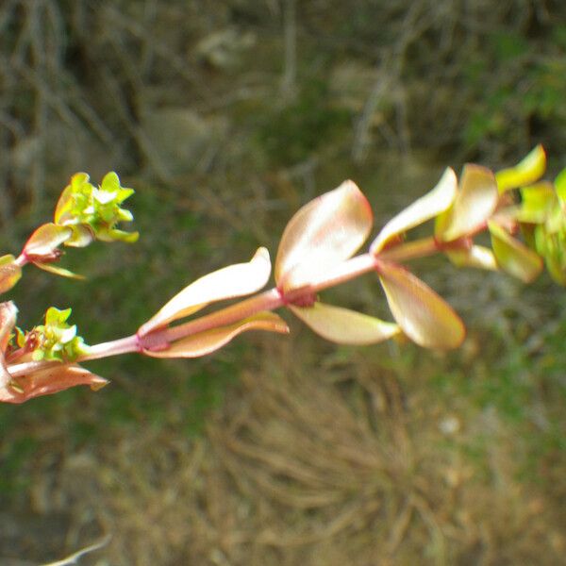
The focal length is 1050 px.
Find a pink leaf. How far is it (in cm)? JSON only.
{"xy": [221, 337], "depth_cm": 11.8}
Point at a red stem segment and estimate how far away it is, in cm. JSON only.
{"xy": [246, 305], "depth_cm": 12.1}
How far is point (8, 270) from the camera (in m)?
0.12
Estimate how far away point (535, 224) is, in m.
0.12
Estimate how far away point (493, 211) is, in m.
0.12
